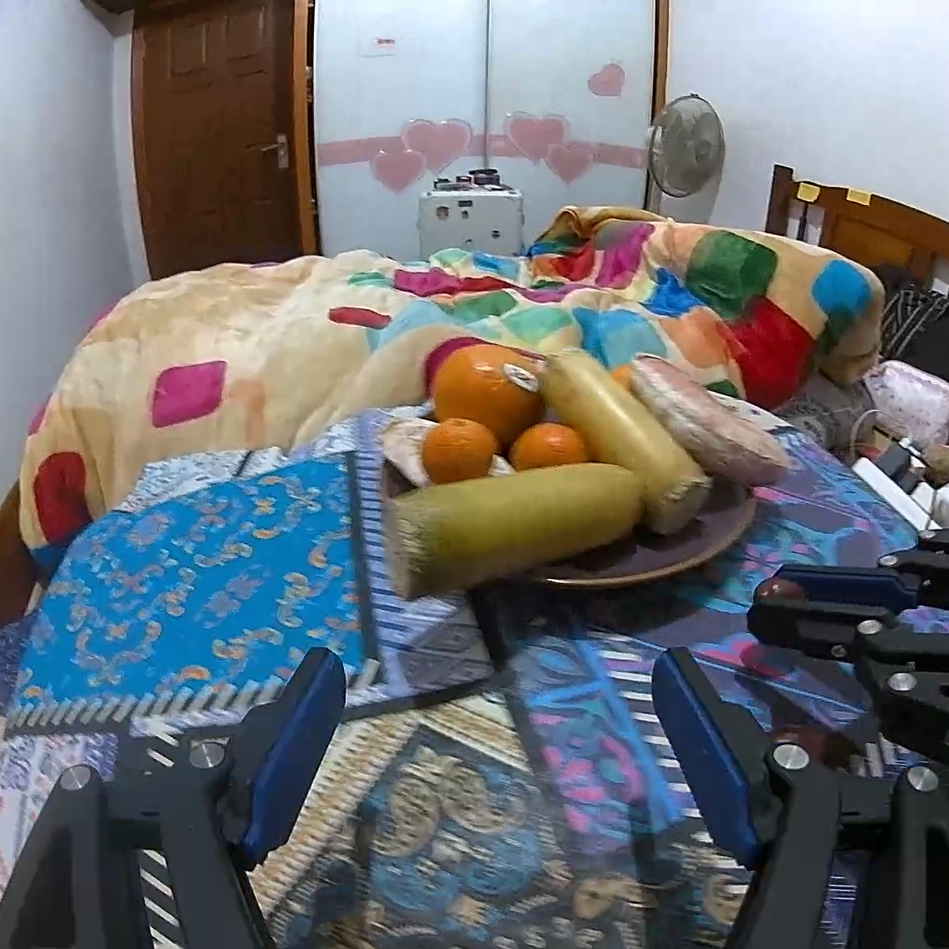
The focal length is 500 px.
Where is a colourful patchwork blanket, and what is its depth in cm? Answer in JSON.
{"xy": [220, 358], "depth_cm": 47.2}
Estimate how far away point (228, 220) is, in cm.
185.2
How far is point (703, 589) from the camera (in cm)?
20.6
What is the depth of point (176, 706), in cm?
15.7
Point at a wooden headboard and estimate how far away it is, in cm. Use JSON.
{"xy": [871, 229], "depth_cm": 93.0}
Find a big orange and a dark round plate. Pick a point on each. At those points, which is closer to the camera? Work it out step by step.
Big orange: at (482, 383), depth ≈ 25.4 cm
Dark round plate: at (645, 555), depth ≈ 20.9 cm
Comparison: 20.9 < 25.4
Answer: dark round plate
